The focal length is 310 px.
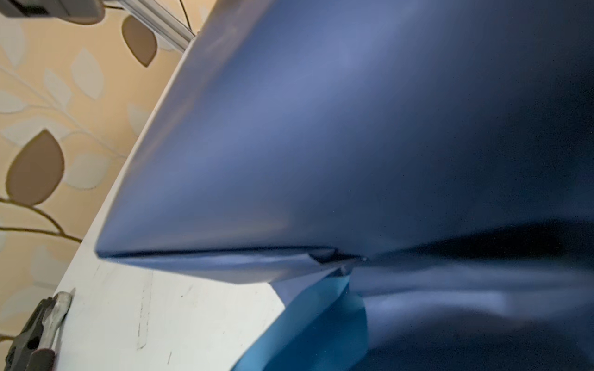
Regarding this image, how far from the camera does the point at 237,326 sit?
162 millimetres

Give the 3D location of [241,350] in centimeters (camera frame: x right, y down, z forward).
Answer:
(-2.4, 7.3, 15.2)

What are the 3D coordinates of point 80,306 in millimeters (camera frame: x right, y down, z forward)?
(-231, 124, 381)

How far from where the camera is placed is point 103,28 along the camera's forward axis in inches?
25.15

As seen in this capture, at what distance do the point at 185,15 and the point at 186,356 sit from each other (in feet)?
2.064

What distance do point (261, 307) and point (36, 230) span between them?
0.556 meters

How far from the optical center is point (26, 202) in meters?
0.555

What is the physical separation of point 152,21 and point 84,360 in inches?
22.92

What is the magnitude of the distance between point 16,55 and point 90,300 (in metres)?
0.418

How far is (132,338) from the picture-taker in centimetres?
24.7

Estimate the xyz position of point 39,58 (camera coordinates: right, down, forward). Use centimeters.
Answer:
(-40.4, -18.9, 58.0)

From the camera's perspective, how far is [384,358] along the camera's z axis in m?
0.088

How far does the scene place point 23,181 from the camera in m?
0.555

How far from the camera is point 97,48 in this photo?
630 mm

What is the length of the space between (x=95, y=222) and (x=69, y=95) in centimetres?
20.8

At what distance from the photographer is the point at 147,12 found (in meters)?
0.655

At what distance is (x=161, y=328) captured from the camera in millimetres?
221

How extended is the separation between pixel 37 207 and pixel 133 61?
0.953 feet
